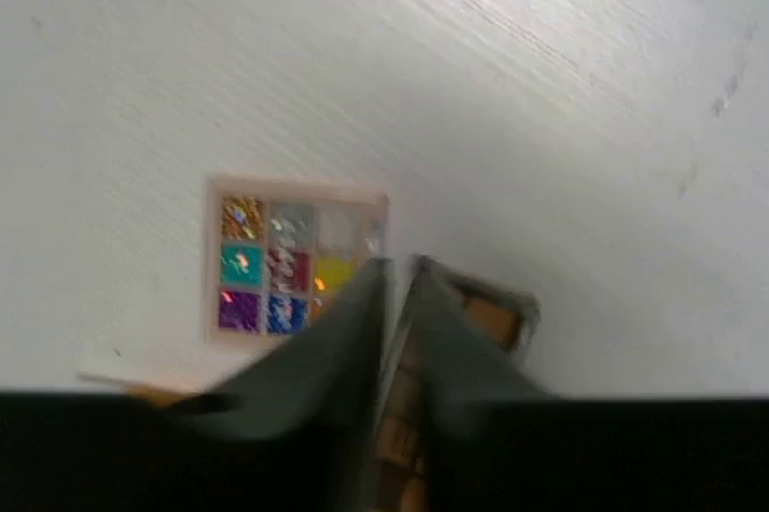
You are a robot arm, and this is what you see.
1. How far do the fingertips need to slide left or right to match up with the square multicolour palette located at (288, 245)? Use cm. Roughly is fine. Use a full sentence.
Measured left/right from the fingertips, the square multicolour palette located at (288, 245) sits 5 centimetres to the left.
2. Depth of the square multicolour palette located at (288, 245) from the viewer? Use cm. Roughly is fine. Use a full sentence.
The square multicolour palette located at (288, 245) has a depth from the camera of 29 centimetres.
